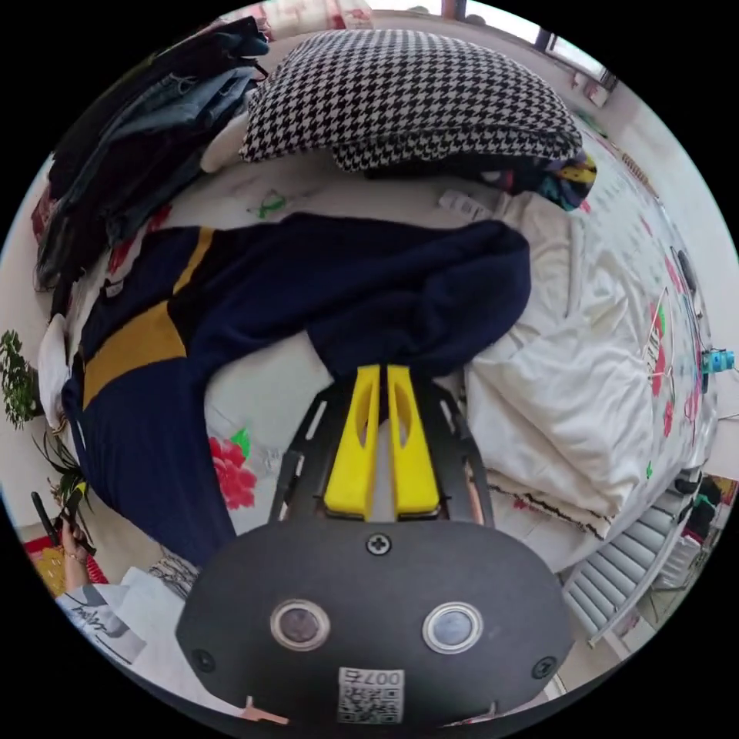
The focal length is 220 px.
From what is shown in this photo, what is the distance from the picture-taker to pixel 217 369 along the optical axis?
23.8cm

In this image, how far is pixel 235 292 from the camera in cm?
23.4

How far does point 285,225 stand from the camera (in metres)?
0.244

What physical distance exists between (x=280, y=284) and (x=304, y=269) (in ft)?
0.111

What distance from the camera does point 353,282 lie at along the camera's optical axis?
0.716 feet

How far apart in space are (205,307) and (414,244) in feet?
0.936

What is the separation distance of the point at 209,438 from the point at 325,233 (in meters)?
0.310

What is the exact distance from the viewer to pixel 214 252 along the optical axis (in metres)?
0.242

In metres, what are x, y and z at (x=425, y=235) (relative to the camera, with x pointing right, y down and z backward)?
(0.069, -0.178, -0.232)

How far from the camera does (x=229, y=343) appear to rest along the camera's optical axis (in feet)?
0.748

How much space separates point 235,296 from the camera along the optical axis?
0.764 ft

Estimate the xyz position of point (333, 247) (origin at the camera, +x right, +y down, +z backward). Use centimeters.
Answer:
(-4.5, -15.9, -23.5)

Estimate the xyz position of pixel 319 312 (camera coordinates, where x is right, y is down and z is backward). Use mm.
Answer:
(-56, -70, -225)

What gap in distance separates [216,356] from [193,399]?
7.4 cm

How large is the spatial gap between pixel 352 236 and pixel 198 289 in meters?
0.226

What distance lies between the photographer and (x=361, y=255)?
23.1 centimetres

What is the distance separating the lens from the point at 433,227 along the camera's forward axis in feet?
0.767

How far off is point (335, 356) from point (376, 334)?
1.89 inches
